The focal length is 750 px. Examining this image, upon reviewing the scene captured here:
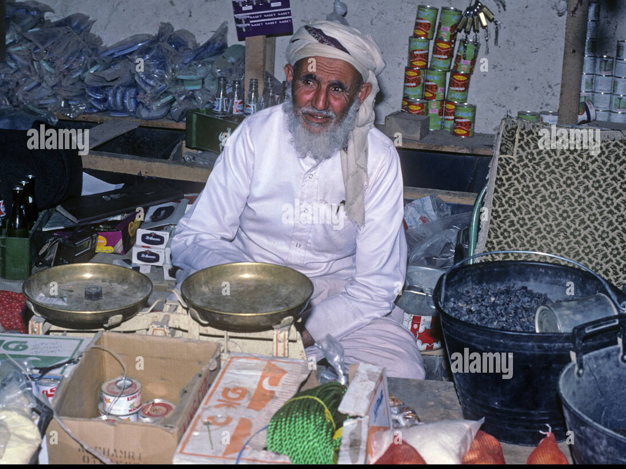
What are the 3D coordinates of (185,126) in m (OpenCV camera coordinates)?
(-0.82, -0.69, 4.79)

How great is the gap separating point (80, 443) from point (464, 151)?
3.56 m

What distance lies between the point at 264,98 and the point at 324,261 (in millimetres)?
1903

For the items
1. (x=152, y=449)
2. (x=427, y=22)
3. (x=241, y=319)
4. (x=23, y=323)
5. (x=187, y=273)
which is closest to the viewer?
(x=152, y=449)

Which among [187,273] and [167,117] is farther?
[167,117]

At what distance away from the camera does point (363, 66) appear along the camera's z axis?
2.82 m

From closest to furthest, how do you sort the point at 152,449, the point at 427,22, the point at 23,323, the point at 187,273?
the point at 152,449 → the point at 187,273 → the point at 23,323 → the point at 427,22

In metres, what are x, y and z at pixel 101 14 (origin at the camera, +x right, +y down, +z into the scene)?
(-1.55, -1.62, 5.50)

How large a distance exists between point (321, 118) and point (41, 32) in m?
2.99

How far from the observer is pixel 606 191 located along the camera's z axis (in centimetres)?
291

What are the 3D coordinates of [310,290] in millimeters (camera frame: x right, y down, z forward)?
(-8, 156, 2085)

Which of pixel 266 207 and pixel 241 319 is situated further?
pixel 266 207

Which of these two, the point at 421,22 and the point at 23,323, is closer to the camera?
the point at 23,323

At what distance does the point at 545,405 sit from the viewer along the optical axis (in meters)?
1.86

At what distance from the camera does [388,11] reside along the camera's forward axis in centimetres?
521

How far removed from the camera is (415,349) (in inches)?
112

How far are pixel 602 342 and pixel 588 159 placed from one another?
1.32m

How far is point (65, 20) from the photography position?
17.3ft

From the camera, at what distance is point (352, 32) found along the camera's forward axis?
2765 millimetres

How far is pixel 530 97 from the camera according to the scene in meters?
5.22

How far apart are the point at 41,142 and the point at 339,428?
10.4 feet

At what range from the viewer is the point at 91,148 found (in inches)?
178
